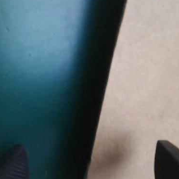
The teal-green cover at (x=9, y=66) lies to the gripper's left.
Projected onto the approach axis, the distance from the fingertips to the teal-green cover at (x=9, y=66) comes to 1.7 cm.
